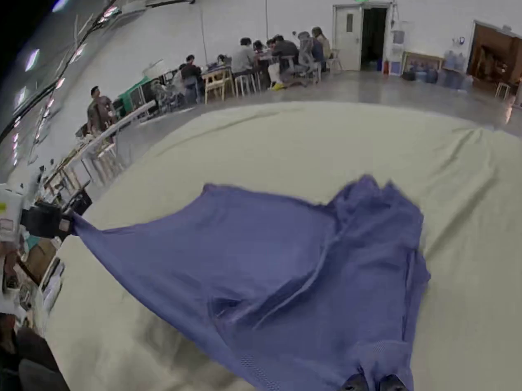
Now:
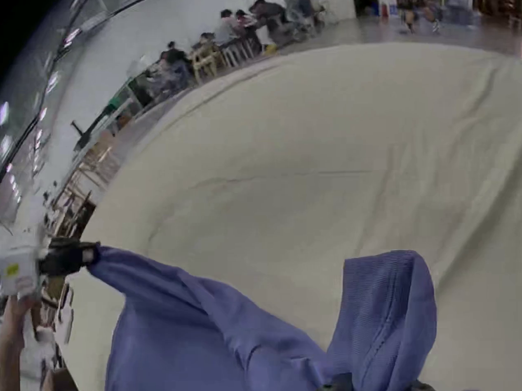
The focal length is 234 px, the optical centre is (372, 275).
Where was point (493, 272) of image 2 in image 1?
[435, 280]
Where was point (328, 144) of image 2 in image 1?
[326, 184]
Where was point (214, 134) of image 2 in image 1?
[230, 157]
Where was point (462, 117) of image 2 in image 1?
[429, 175]
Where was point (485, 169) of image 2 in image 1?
[439, 214]
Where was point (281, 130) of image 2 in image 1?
[290, 167]
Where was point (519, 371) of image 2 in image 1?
[454, 347]
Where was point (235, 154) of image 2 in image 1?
[250, 178]
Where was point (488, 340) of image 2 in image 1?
[429, 323]
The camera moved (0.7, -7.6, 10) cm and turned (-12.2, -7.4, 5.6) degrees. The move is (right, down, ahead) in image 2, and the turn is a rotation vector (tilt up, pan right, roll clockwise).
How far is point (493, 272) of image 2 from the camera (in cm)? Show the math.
Match in image 1: (435, 280)
Lens distortion: too large to triangulate
Depth by eye ~ 23.9 cm
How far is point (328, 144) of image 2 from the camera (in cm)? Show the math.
Match in image 1: (326, 184)
Lens distortion: too large to triangulate
Depth by eye ~ 34.7 cm
